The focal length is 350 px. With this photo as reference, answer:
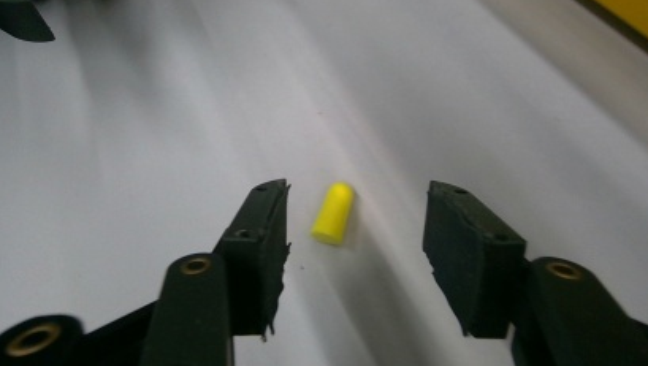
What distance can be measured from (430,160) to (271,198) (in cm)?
8.6

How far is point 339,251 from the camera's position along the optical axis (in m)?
0.138

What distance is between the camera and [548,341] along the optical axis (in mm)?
54

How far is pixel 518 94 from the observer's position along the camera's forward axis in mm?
155

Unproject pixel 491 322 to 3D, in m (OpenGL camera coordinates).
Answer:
(0.035, -0.029, -0.071)

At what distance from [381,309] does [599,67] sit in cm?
14.6

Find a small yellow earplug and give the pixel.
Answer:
(333, 213)

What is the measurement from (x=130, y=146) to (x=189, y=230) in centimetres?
6.1

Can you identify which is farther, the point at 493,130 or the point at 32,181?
the point at 32,181

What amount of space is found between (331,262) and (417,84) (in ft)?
0.307

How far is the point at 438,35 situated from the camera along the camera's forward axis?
6.93 inches

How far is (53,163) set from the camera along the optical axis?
178 mm

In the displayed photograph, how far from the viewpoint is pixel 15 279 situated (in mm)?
153

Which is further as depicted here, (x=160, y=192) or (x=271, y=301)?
(x=160, y=192)

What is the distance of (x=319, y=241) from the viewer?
5.53 inches

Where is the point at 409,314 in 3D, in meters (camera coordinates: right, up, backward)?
(0.031, -0.048, -0.125)

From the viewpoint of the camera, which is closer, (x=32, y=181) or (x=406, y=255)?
(x=406, y=255)

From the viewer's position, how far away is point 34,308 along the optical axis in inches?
5.77
